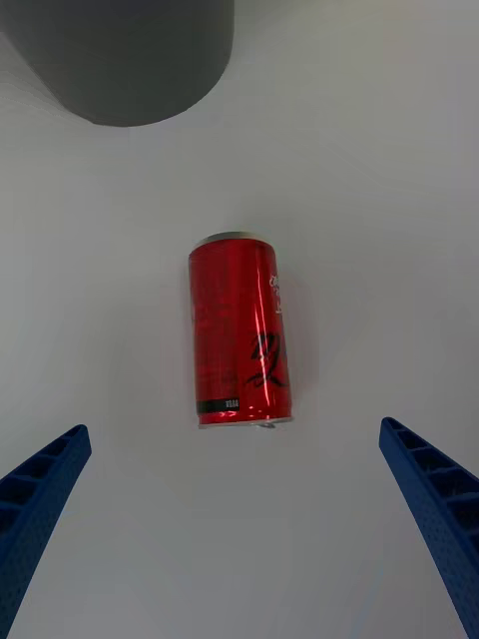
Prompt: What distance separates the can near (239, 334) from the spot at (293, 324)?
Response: Just about 5.9cm.

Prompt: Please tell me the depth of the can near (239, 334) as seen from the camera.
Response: Roughly 20.1cm.

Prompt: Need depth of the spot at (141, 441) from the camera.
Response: It's roughly 23.6cm from the lens.

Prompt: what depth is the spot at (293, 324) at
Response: 24.9cm or so.

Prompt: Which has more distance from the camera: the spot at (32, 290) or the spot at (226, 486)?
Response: The more distant is the spot at (32, 290).

